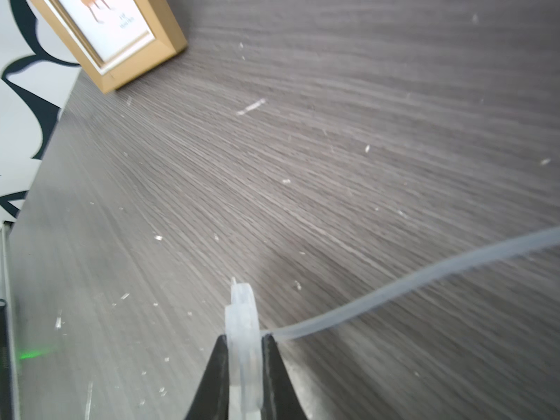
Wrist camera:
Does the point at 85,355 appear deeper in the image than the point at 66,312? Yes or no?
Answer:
no
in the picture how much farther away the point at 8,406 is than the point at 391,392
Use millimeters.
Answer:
130
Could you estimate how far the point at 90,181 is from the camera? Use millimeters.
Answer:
263
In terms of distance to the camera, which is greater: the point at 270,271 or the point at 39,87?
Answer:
point at 39,87
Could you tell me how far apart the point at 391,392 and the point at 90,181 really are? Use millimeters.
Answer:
339
